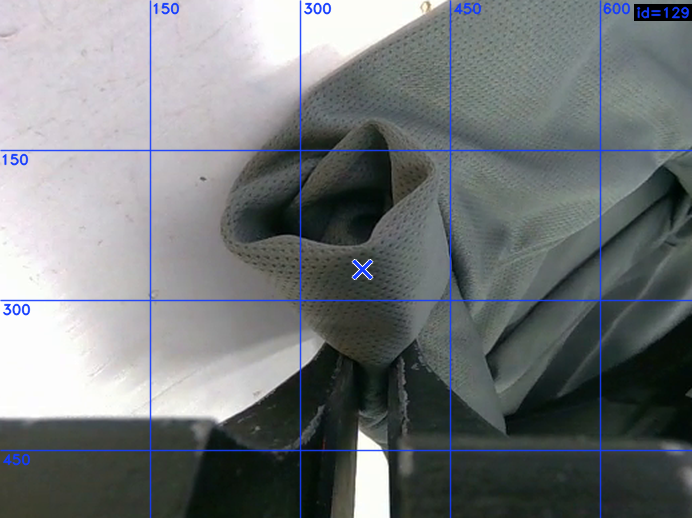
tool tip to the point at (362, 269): 4.9cm
